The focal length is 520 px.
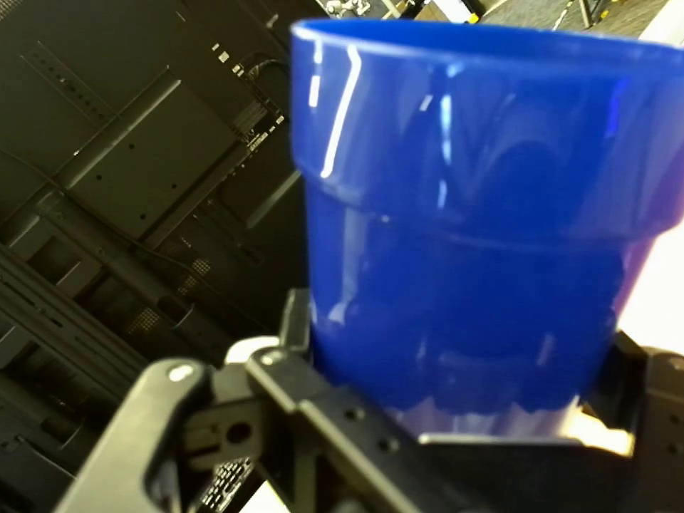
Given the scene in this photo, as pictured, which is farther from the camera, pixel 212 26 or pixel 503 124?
pixel 212 26

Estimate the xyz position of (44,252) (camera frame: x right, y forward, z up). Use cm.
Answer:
(-49.7, 87.4, 0.7)

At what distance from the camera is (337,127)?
0.091 metres

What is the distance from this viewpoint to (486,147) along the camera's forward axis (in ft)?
0.262

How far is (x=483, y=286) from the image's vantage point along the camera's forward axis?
3.75 inches

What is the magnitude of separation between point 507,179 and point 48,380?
99.0 centimetres

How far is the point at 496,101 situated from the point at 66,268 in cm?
95.0

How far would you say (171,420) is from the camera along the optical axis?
0.095 m

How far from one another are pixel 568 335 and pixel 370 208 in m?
0.049

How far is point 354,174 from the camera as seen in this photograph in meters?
0.093

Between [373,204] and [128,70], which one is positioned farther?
[128,70]

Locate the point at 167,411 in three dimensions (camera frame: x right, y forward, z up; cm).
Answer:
(-3.2, 9.7, -2.9)

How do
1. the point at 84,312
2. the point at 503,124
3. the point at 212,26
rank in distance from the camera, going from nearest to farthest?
the point at 503,124
the point at 84,312
the point at 212,26

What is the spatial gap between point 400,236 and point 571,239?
0.029 m

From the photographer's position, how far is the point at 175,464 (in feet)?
0.298

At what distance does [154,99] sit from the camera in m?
0.945

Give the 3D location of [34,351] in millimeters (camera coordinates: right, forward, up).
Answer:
(-514, 875, -159)

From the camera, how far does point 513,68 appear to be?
7.3 centimetres

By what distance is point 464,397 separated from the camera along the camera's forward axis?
114 mm

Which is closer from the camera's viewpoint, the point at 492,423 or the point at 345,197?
the point at 345,197

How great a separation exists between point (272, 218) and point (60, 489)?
2.046ft

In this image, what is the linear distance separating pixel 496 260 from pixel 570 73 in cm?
3.2

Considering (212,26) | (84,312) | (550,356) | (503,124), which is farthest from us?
(212,26)
